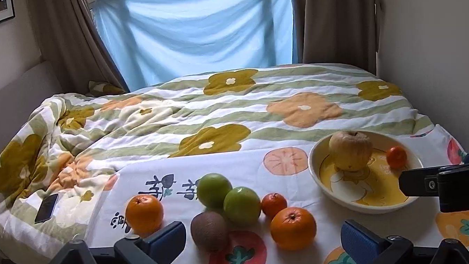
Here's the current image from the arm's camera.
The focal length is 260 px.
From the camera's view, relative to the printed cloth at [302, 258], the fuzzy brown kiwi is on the left.
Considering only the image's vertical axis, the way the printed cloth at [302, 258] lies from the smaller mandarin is down.
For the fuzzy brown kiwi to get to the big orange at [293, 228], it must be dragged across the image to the right.
